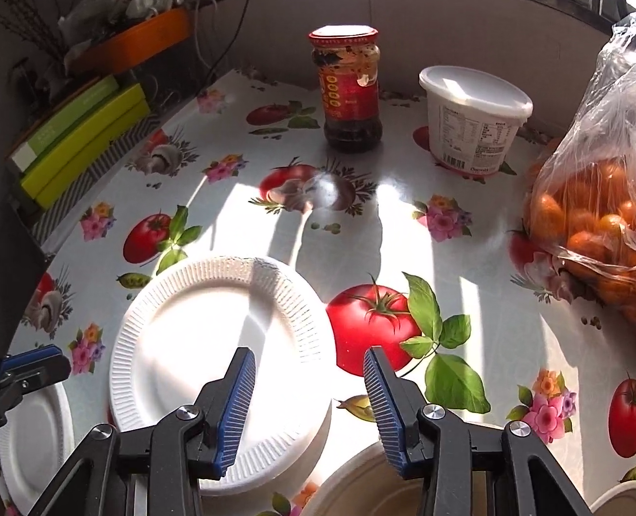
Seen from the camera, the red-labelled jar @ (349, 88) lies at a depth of 254 mm.
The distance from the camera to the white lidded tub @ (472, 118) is 219 mm.
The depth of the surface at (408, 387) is 89 mm.
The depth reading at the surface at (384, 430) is 81 mm.
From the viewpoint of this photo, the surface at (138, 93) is 421 mm away.
